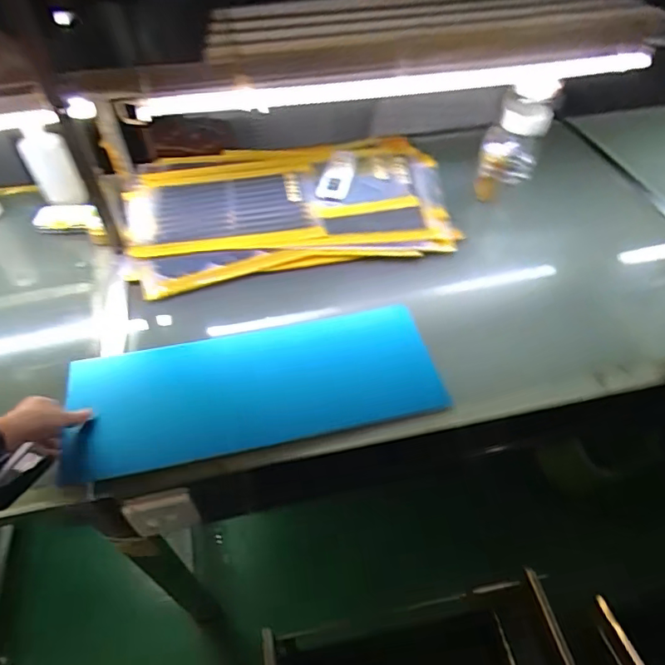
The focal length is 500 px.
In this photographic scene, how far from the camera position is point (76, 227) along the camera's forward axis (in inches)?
35.32

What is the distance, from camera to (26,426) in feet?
1.940

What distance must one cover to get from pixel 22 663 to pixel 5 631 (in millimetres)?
82

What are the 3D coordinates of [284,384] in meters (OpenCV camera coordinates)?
(-0.080, 0.087, 0.835)

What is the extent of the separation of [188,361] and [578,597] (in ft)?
3.110

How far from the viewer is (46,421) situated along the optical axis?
612 mm

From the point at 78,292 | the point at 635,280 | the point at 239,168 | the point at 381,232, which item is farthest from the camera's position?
the point at 635,280

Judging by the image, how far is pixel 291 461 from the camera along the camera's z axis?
682mm

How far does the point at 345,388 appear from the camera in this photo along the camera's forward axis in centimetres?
84.5

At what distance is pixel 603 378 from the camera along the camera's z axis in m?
0.772

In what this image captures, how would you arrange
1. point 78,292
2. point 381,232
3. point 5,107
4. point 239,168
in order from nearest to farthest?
1. point 5,107
2. point 78,292
3. point 381,232
4. point 239,168

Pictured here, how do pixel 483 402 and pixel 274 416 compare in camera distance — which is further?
pixel 274 416

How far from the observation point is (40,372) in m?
1.071

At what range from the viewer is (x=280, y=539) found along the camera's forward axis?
1.367m

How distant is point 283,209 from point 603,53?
64.2 centimetres

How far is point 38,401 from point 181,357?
0.219m

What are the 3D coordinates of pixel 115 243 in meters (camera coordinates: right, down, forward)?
(-0.393, -0.162, 0.906)

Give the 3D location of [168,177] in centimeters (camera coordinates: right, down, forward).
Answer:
(-33.7, -31.8, 102.2)

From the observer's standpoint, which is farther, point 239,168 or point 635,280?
point 635,280

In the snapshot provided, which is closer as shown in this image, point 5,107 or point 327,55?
point 5,107

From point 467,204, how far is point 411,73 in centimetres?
37.6

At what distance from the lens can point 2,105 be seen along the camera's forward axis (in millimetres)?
658

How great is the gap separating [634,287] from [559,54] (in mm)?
685
